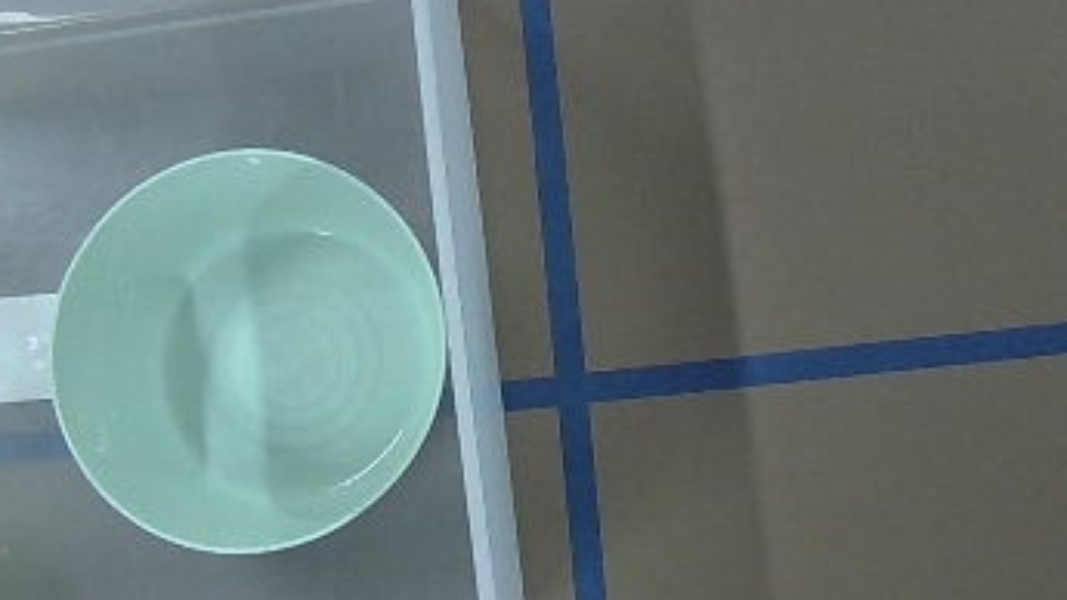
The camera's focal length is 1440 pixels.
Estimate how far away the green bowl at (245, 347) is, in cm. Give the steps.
Actual size ≈ 12.2 cm
Edges: (248, 150), (248, 552)
Size in the image = 552 - 150 = 402 px
Distance = focal length × actual size / size in the image = 1440 × 12.2 / 402 = 43.7 cm
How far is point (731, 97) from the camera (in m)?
0.471
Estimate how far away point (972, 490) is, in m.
0.455
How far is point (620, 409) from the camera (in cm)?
46.4
